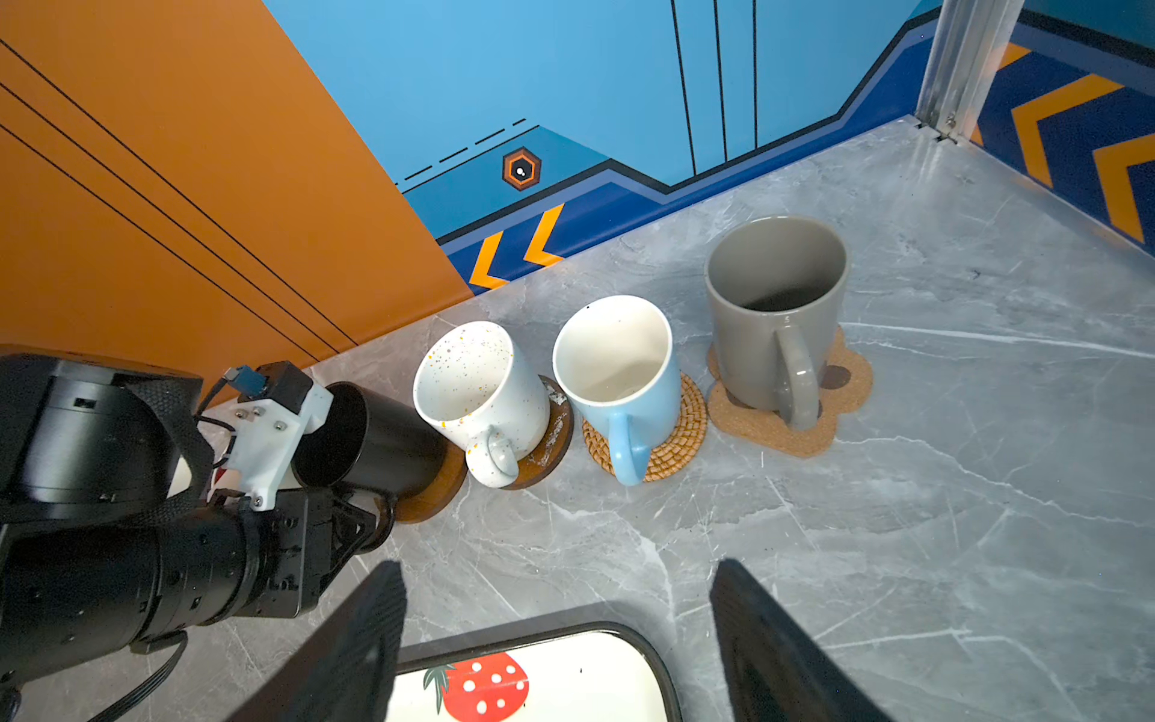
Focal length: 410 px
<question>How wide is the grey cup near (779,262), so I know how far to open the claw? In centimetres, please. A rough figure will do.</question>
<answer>8 cm</answer>
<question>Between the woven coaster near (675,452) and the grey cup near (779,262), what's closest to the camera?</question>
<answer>the grey cup</answer>
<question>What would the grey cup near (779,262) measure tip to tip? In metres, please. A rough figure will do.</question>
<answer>0.13 m</answer>
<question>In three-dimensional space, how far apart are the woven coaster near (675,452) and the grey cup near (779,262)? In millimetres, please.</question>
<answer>153 mm</answer>
